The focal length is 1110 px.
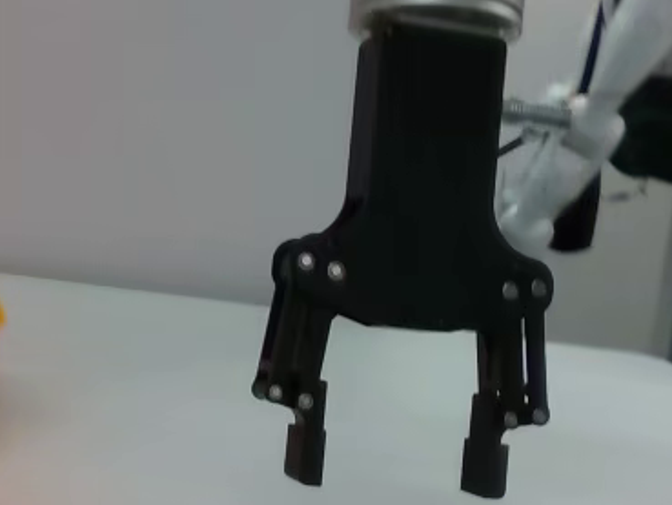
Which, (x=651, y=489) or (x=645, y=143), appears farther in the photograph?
(x=645, y=143)

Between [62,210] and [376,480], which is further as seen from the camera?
[62,210]

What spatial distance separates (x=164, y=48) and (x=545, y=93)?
5.060 feet

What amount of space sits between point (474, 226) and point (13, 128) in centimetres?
57.9

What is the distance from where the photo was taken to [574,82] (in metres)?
2.132

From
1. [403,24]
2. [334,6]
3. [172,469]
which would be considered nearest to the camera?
[403,24]

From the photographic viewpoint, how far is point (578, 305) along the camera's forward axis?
244.4cm

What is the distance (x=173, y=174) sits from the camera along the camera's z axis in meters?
0.819

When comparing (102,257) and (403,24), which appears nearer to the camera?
(403,24)

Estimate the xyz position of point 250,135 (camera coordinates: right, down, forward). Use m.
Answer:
(-0.062, -0.085, 0.809)

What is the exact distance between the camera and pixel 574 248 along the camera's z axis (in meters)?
1.994

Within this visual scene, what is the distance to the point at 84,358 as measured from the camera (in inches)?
25.28

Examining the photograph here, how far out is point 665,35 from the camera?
69.74 inches

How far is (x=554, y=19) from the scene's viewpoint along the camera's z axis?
7.759 feet

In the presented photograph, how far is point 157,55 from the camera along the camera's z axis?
0.806 metres

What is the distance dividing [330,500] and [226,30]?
0.421m

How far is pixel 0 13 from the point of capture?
0.813 m

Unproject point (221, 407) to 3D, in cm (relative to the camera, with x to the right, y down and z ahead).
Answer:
(-6.1, 8.2, 58.4)

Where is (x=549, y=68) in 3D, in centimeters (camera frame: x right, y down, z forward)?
(43.8, -38.0, 238.4)

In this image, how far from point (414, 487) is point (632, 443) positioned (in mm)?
147

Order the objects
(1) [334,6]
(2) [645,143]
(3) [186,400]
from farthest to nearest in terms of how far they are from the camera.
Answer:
(2) [645,143]
(1) [334,6]
(3) [186,400]

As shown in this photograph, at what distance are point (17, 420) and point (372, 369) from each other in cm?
22.5

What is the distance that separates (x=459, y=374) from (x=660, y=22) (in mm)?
1235
